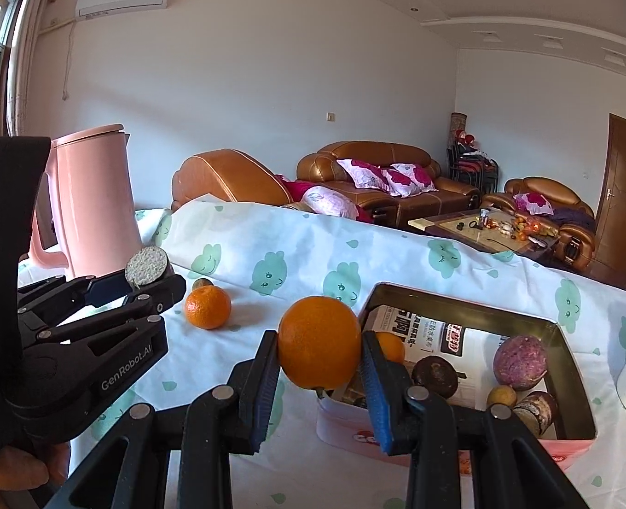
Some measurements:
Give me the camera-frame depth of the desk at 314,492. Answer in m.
0.12 m
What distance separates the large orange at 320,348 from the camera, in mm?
100 mm
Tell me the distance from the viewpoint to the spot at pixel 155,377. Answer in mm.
192 mm
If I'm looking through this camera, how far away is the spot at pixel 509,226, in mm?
1668 mm
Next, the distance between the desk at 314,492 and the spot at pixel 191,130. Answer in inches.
95 in
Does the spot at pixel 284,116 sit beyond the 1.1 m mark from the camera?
yep
